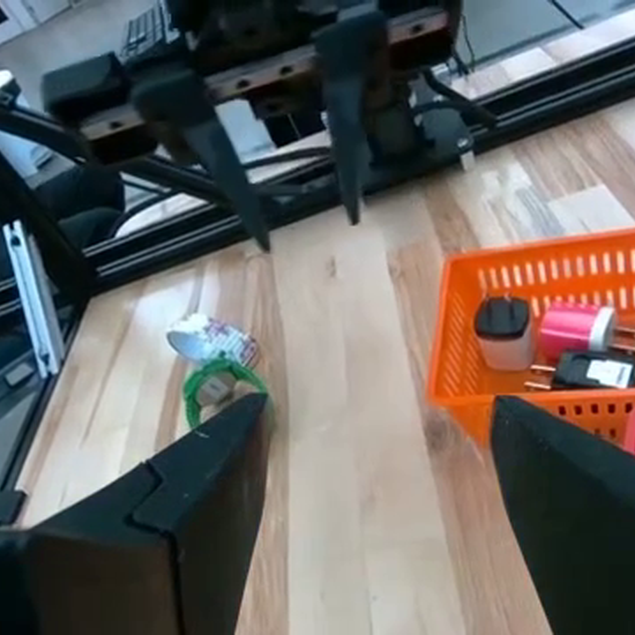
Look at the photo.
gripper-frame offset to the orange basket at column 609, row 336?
Right: 13.9 centimeters / down: 5.8 centimeters / forward: 18.6 centimeters.
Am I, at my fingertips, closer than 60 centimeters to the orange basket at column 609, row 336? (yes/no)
Yes.
